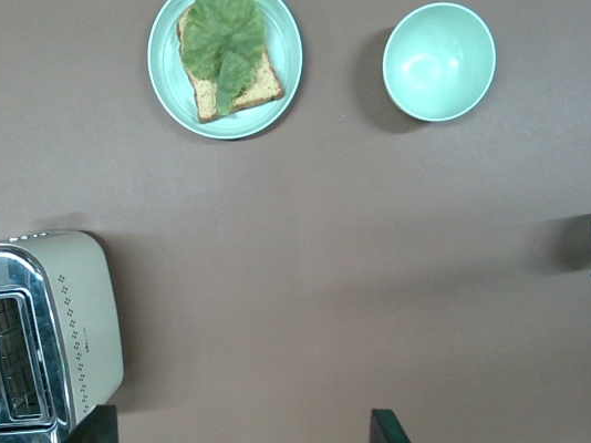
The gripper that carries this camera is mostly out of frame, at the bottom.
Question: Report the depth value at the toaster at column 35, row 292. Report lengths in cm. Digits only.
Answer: 44.6

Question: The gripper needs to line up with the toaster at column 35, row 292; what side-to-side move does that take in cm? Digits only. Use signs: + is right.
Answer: -23.6

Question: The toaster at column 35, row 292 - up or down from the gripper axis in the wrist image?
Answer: up

